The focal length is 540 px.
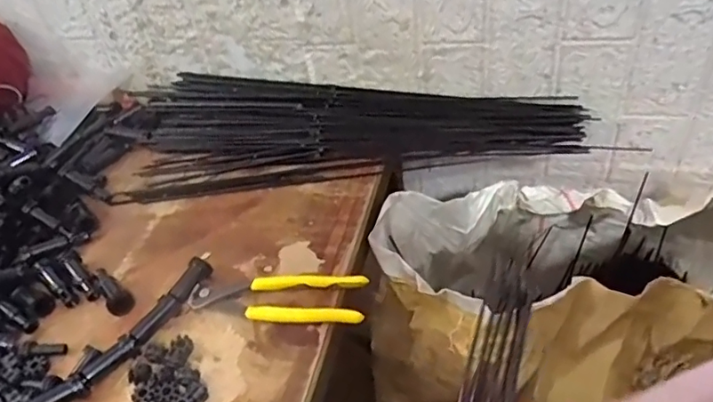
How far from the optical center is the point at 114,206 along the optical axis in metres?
0.63

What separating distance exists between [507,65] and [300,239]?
307mm

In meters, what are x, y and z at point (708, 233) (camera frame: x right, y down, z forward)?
(0.427, 0.039, 0.653)

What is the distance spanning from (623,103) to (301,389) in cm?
47.0

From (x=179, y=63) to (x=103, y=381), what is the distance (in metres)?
0.43

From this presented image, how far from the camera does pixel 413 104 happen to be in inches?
25.57

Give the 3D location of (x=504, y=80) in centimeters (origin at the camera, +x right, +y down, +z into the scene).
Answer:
(17.3, -14.1, 63.0)

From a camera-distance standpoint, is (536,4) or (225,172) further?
(225,172)

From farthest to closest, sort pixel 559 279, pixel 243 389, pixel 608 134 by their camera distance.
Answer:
pixel 559 279, pixel 608 134, pixel 243 389

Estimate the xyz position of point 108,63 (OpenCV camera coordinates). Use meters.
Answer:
(-0.347, -0.192, 0.755)

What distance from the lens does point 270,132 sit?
2.192ft

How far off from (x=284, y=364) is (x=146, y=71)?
491 millimetres

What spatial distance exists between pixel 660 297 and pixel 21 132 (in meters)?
0.74

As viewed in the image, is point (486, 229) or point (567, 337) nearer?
point (567, 337)

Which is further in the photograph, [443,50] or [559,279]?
[559,279]

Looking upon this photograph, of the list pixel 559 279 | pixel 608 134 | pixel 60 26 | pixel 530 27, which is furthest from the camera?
pixel 559 279

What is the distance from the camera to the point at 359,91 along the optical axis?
26.64 inches

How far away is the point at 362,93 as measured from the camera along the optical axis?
672 mm

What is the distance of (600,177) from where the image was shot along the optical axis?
0.70 m

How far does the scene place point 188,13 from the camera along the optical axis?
672mm

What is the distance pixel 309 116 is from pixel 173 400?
0.36 meters

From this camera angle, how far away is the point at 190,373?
0.45 m

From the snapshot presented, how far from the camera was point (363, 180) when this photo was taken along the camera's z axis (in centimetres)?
60.4
